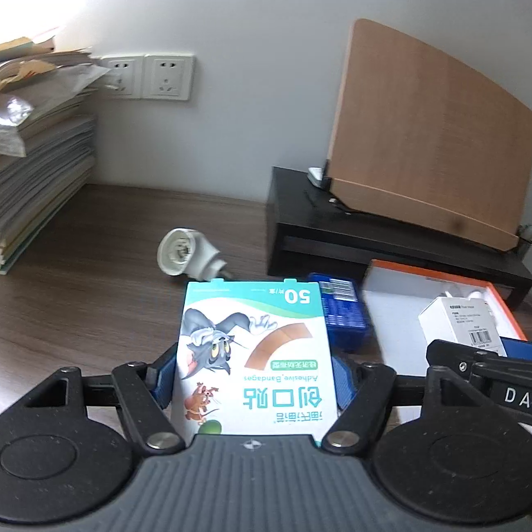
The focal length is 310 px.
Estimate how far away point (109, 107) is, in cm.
43.3
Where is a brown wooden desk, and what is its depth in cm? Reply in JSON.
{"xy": [51, 311], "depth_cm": 27.7}
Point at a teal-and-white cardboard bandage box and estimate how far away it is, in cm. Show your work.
Location: (255, 359)
Opposite edges: (176, 362), (330, 359)
Size in the image = sqrt((330 - 176)^2 + (362 - 359)^2) = 154 px
Real size ≈ 6.5 cm
Distance from the camera = focal length * real size / size in the image = 310 * 6.5 / 154 = 13.1 cm
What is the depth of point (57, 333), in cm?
25.9
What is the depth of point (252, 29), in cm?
36.0
